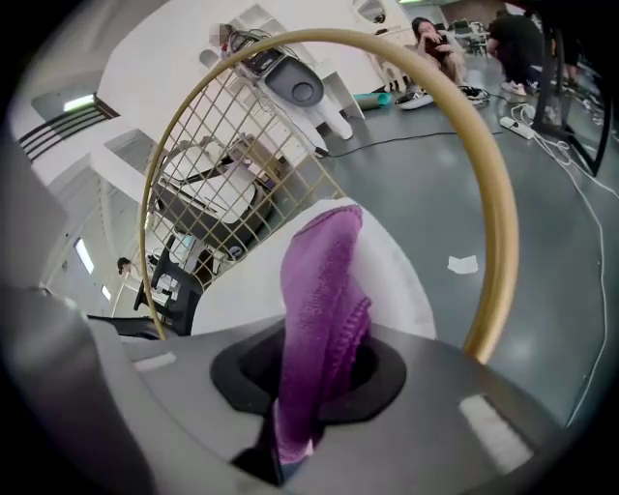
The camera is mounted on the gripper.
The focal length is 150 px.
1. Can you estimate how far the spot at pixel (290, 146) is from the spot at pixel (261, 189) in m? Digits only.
0.574
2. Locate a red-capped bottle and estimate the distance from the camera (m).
Can't see any red-capped bottle.
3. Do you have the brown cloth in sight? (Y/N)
N.
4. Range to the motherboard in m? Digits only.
Not in frame.
